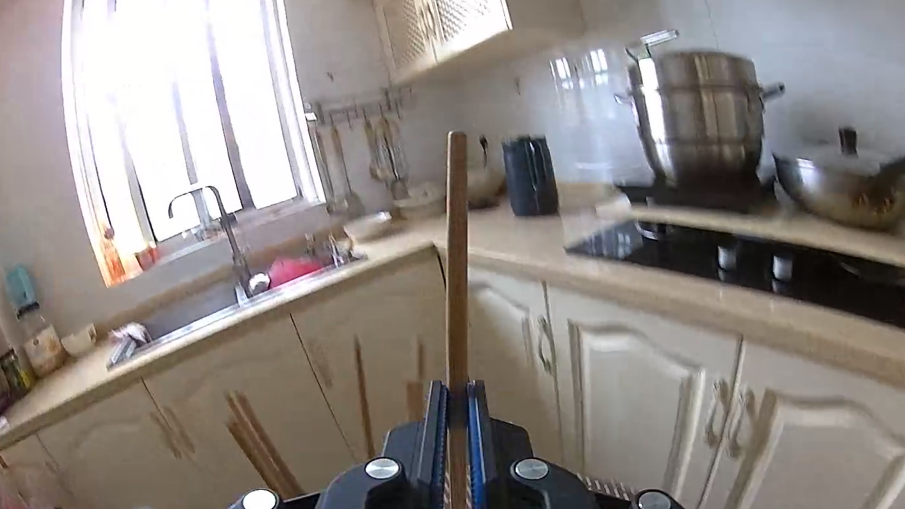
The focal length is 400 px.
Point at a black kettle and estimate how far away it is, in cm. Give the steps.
Position in the image: (526, 154)
Edge pixels: (506, 179), (554, 173)
Size in the image = √((554 - 506)² + (179 - 173)²) = 48 px
True size ≈ 13.9 cm
Distance from the camera = focal length · true size / size in the image = 400 · 13.9 / 48 = 115.8 cm
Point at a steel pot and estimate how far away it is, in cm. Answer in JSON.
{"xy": [698, 104], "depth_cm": 55.5}
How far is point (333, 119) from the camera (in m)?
1.406
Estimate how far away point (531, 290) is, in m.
0.830
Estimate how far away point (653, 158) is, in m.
0.697
